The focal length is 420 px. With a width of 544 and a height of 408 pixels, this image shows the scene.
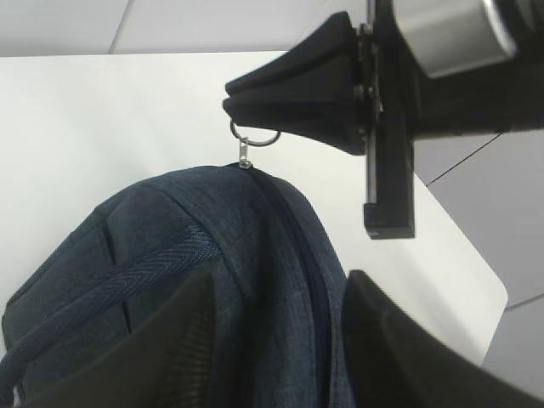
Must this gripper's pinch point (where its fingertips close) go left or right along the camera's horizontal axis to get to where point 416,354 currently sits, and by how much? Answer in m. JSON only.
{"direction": "right", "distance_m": 0.024}

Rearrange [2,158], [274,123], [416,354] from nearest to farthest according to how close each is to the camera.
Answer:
1. [416,354]
2. [274,123]
3. [2,158]

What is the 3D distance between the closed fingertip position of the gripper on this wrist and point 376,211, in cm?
5.8

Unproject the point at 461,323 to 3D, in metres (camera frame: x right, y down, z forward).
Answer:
(0.276, 0.195, 0.617)

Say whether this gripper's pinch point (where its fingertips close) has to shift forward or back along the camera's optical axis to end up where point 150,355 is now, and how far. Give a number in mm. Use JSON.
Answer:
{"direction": "back", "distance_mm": 43}

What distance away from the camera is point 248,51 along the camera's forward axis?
0.735 m

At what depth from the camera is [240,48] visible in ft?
2.345

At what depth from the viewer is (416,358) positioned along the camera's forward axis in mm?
76

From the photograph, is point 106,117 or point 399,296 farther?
point 399,296

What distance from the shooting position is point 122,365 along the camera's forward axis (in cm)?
7.4

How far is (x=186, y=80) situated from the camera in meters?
0.549

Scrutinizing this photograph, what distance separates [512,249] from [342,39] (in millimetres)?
1018

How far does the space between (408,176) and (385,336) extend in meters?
0.084

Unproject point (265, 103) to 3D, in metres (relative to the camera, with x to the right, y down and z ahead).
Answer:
(-0.003, -0.040, 0.194)

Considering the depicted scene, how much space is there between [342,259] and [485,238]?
2.113ft

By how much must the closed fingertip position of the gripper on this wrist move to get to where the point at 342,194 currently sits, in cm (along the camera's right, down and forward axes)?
(10.2, -2.6, 49.4)

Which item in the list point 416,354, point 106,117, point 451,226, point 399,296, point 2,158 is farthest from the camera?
point 451,226

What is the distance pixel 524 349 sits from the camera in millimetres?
1197

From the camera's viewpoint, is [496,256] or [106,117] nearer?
[106,117]

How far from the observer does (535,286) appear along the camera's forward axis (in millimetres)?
1052

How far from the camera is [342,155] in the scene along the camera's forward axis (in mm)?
674

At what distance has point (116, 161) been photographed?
41.5 centimetres

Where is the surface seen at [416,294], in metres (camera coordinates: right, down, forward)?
(0.203, 0.146, 0.591)

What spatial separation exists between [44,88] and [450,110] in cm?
39.1

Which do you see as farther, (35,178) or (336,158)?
(336,158)

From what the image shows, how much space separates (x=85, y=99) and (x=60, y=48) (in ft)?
0.322

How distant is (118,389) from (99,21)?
51.0 centimetres
